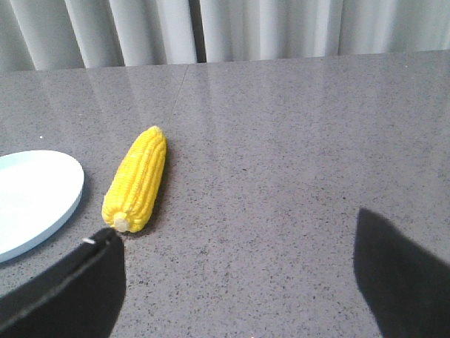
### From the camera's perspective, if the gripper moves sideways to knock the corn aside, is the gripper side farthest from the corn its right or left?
right

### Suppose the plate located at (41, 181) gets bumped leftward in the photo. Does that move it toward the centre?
no

